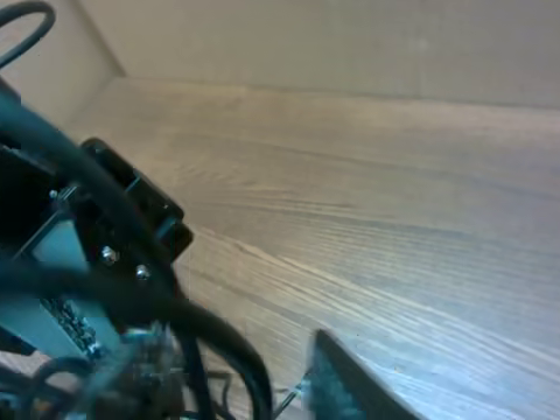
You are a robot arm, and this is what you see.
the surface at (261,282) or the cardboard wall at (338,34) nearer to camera the surface at (261,282)
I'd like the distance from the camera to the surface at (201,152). 790mm
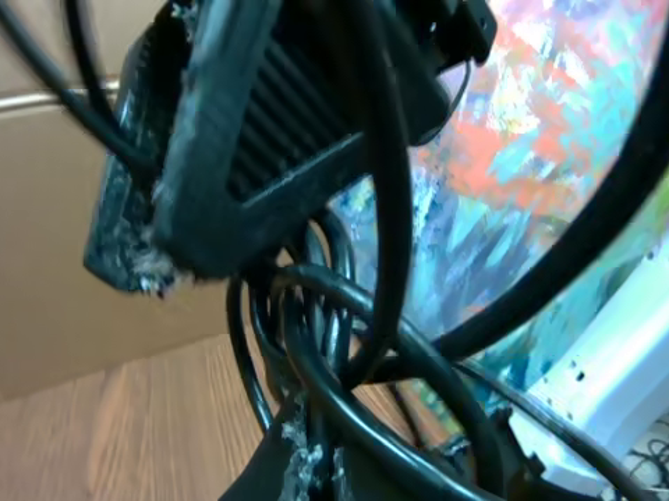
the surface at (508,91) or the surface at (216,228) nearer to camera the surface at (216,228)
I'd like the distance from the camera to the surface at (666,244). 270mm
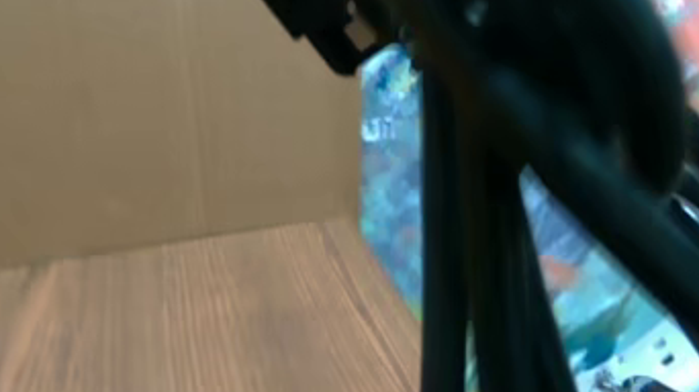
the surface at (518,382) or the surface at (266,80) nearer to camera the surface at (518,382)
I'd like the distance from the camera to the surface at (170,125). 781mm
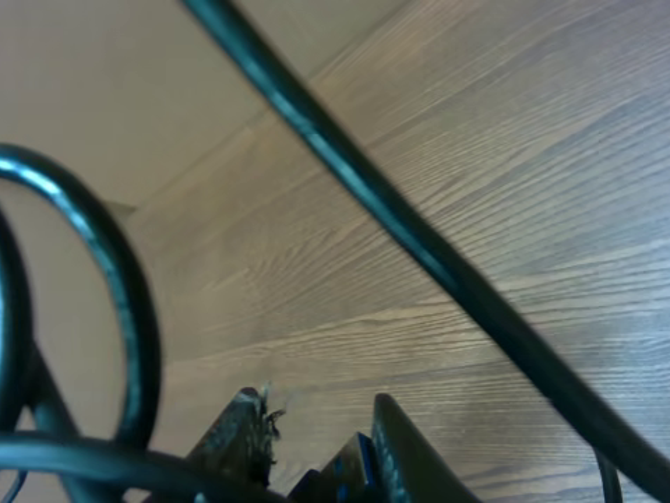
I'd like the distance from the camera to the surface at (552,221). 414mm
